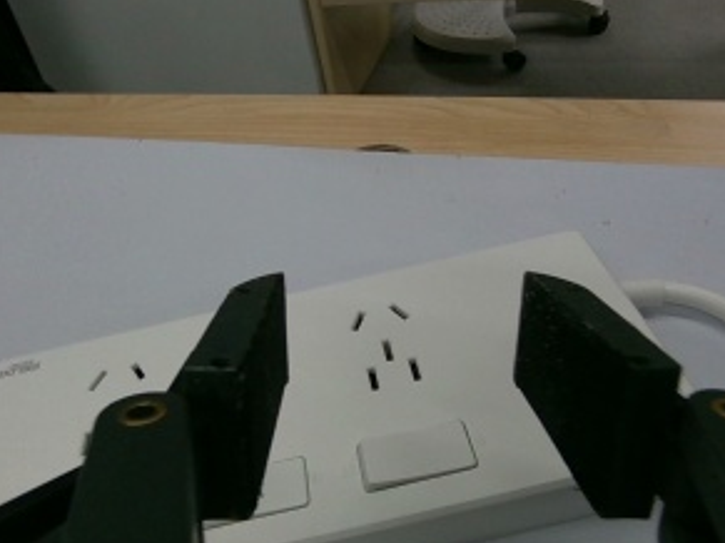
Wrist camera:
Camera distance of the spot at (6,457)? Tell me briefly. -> The spot at (6,457) sits 159 mm from the camera.
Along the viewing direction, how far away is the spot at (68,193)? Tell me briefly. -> The depth at the spot at (68,193) is 308 mm.
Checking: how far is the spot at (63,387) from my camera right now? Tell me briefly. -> The spot at (63,387) is at a depth of 175 mm.
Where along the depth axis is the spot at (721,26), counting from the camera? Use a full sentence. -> The spot at (721,26) appears at a camera distance of 1605 mm.
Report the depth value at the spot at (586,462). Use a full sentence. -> Relative to the camera, the spot at (586,462) sits at a depth of 81 mm.
